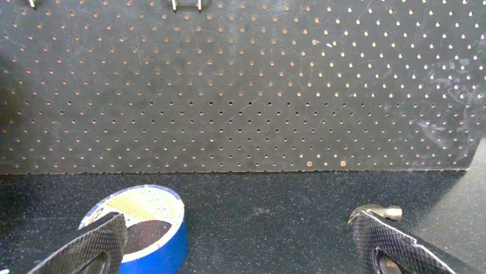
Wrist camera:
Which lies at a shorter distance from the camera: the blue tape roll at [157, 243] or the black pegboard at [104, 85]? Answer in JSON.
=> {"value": "blue tape roll"}
